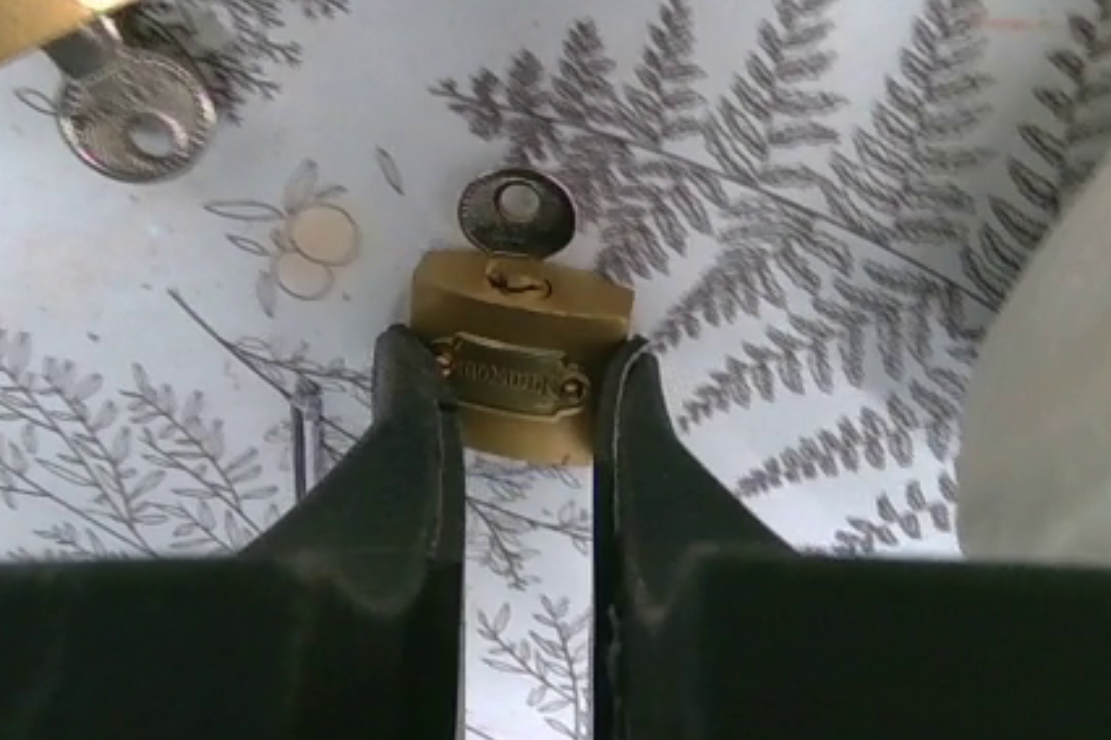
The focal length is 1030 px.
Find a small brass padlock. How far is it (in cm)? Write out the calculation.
Pixel: (526, 330)
Opposite edges: (479, 449), (556, 183)
Size in pixels = sqrt((556 - 479)^2 + (449 - 183)^2) = 277 px
Physical size ≈ 3.8 cm
Distance = focal length * physical size / size in pixels = 1030 * 3.8 / 277 = 14.1 cm
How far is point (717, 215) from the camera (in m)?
0.142
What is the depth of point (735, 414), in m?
0.158
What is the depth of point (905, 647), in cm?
3.7
